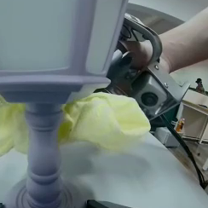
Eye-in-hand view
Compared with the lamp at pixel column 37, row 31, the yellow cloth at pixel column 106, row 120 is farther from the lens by 5 cm.
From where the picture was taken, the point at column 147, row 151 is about 25 cm away.
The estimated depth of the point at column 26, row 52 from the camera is 3 cm.
